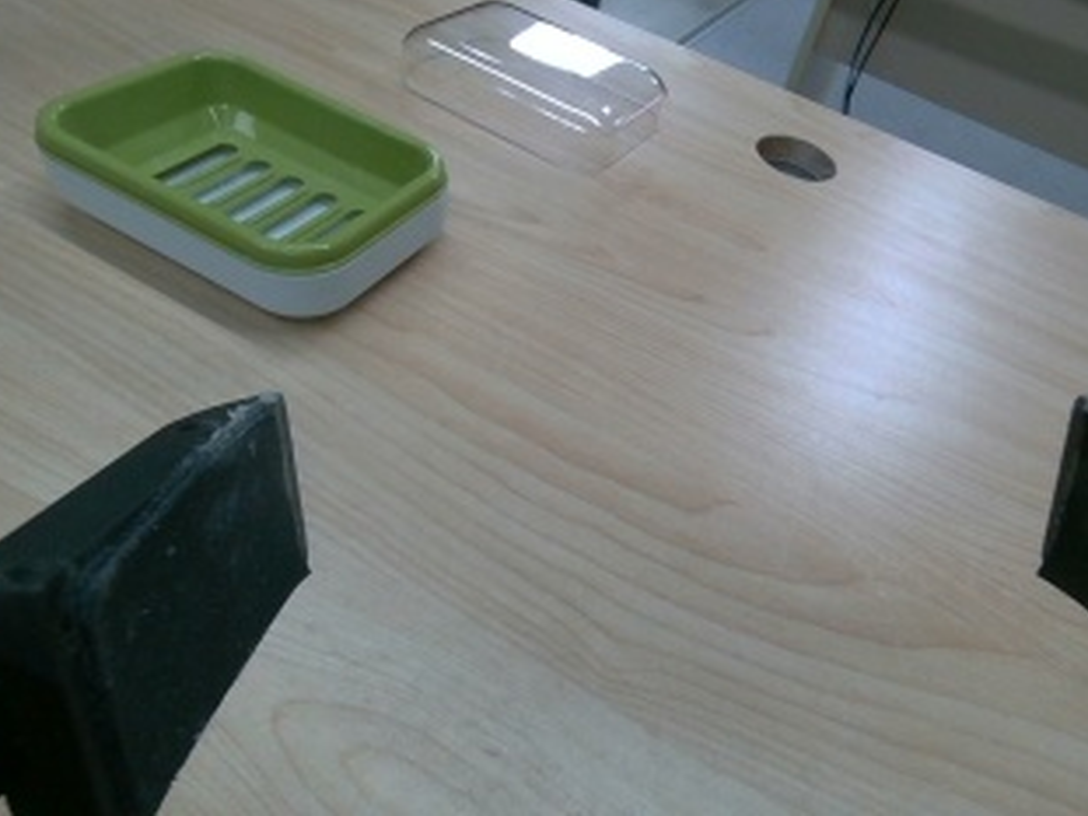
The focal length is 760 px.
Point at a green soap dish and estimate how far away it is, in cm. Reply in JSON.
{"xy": [232, 169], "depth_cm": 31.2}
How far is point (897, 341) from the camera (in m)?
0.340
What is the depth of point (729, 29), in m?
2.331
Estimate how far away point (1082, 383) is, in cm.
34.9
